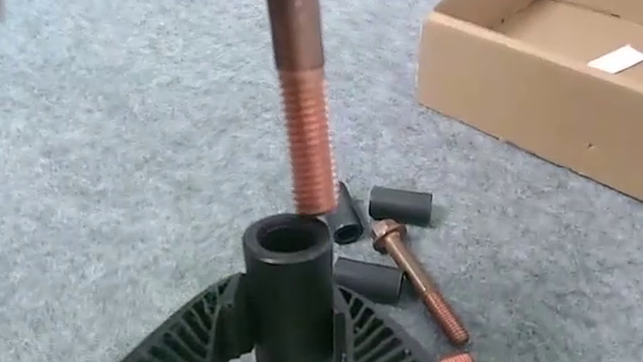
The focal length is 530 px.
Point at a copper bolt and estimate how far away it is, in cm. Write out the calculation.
Pixel: (389, 234)
Endpoints: (380, 220), (452, 343)
Span in pixels = sqrt((452 - 380)^2 + (343 - 220)^2) = 143 px
Physical span: about 7.3 cm
Distance = focal length * physical span / span in pixels = 530 * 7.3 / 143 = 27.1 cm
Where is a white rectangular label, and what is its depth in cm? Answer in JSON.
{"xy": [624, 57], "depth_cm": 38.8}
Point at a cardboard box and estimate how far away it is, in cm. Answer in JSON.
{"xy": [510, 45], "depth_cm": 29.7}
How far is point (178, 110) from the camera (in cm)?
38.2
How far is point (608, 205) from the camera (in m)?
0.303
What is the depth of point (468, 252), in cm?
28.8
